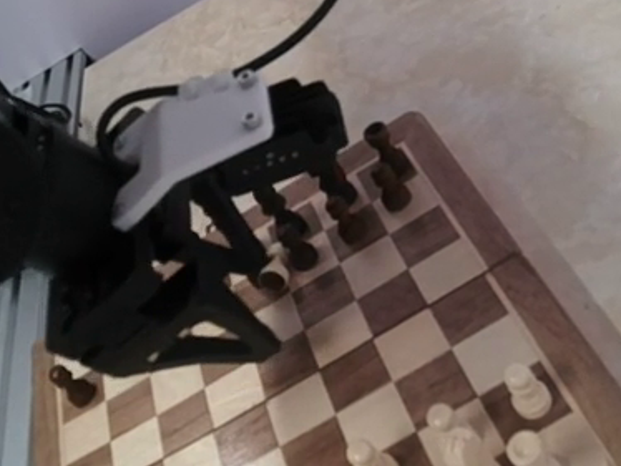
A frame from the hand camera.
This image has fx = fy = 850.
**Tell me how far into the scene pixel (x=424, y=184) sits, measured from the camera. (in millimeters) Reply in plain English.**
Pixel (x=424, y=184) appears at a camera distance of 457 millimeters.

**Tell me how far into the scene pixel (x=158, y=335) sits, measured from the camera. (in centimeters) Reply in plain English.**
Looking through the camera, pixel (x=158, y=335) is about 33.8 centimeters away.

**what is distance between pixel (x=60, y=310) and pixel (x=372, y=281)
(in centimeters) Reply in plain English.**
The 3D distance between pixel (x=60, y=310) and pixel (x=372, y=281) comes to 16.2 centimeters.

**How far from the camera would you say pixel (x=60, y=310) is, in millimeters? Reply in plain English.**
The distance between the lens and pixel (x=60, y=310) is 337 millimeters.

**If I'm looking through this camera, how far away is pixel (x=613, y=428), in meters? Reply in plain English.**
Pixel (x=613, y=428) sits 0.318 meters from the camera.

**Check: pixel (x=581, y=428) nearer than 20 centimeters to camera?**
No

